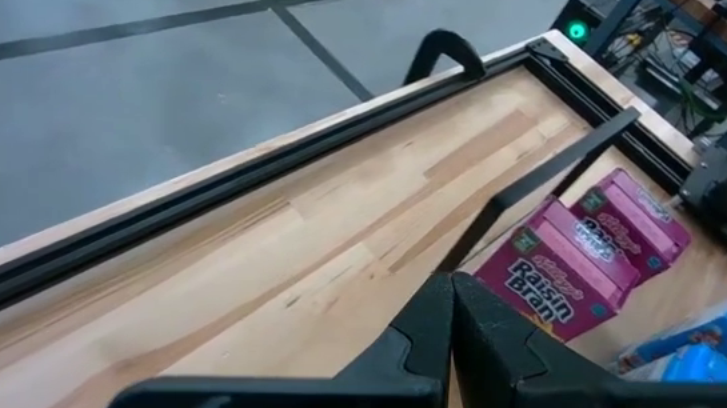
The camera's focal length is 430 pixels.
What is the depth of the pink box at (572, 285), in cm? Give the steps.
Physical size: about 7.4 cm
Opposite edges: (511, 234), (610, 317)
Size in the image = sqrt((610 - 511)^2 + (317 - 234)^2) = 129 px
Depth = focal length * physical size / size in the image = 430 * 7.4 / 129 = 24.7 cm
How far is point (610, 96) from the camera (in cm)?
74.2
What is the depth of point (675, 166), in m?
0.663
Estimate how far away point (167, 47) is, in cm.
168.8
